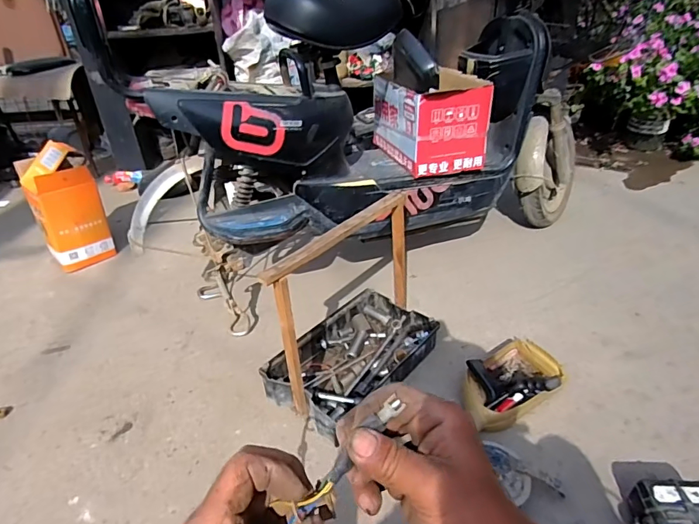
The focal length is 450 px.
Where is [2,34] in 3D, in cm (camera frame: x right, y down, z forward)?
(-147.7, -96.7, 189.8)

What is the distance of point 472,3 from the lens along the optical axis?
164.8 cm

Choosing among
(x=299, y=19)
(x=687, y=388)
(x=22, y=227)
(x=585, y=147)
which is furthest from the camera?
(x=585, y=147)

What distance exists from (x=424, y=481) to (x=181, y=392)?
86.5 centimetres

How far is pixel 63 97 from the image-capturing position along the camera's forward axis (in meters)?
1.711

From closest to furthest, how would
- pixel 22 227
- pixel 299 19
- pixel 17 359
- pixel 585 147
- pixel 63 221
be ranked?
pixel 299 19
pixel 17 359
pixel 63 221
pixel 22 227
pixel 585 147

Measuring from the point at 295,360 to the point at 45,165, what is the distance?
1.013 m

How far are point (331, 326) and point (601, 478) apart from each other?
2.025ft

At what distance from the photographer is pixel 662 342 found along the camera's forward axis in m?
1.061

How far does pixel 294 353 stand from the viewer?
826 millimetres

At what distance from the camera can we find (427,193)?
1134mm

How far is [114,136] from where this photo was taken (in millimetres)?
1822

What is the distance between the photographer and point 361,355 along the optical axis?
1.052 m

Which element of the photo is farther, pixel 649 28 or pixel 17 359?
pixel 649 28

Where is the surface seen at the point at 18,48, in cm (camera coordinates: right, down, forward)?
(-144.5, -93.2, 194.6)

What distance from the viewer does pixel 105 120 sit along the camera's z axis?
5.843 feet

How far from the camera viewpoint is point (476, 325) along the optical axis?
1.158 m

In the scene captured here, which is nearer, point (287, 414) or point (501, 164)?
point (287, 414)

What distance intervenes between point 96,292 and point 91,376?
35.0 cm

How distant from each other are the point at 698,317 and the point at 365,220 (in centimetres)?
88.4

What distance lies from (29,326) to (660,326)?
1611 mm

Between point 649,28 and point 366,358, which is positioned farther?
point 649,28

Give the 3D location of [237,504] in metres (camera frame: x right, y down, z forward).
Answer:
(-0.064, 0.139, 0.258)
